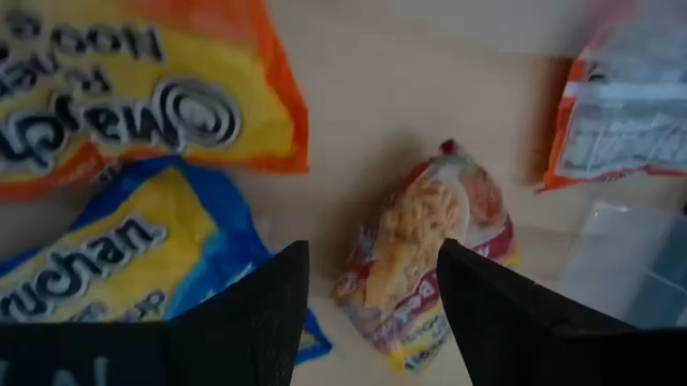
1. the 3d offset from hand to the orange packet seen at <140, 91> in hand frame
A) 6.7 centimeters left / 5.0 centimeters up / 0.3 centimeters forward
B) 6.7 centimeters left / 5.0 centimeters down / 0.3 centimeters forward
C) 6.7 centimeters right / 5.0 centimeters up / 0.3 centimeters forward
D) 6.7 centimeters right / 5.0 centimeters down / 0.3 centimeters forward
A
